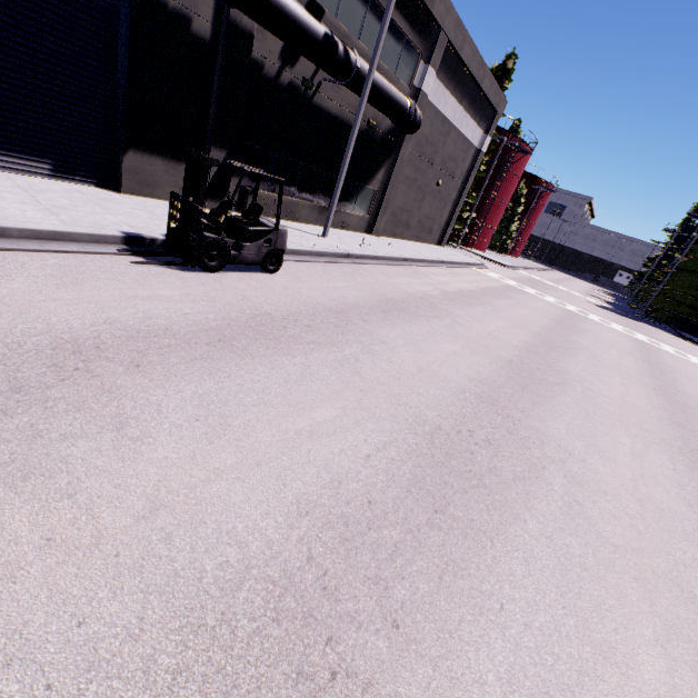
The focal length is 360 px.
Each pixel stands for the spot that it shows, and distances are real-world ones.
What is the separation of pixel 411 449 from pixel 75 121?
1140 centimetres

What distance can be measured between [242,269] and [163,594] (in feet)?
24.3

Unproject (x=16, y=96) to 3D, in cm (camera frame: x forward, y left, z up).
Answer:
(811, 751, 570)

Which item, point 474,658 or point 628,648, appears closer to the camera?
point 474,658

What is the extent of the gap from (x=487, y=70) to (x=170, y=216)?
77.3 feet

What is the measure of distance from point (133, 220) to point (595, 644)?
10536 millimetres

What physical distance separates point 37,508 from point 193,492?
40.1 inches

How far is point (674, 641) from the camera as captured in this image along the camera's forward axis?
126 inches

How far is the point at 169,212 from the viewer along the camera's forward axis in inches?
299

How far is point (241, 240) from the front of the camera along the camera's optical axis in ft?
26.6

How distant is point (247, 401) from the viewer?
14.1 feet

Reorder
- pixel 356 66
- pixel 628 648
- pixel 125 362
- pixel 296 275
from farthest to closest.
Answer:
1. pixel 356 66
2. pixel 296 275
3. pixel 125 362
4. pixel 628 648

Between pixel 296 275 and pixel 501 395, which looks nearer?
pixel 501 395

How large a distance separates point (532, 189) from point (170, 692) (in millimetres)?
67801

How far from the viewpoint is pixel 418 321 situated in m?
9.52

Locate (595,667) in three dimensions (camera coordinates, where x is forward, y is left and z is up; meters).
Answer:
(2.76, -1.93, -2.50)

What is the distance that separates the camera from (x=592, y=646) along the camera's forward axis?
2.91 m

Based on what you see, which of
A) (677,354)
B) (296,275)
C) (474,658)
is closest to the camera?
(474,658)

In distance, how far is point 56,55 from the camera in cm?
827

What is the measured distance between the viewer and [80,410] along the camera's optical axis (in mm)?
3387

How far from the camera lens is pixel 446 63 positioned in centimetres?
1894

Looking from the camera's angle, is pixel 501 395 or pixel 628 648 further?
pixel 501 395

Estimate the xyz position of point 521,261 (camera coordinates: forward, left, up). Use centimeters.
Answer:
(5717, -2782, 1404)
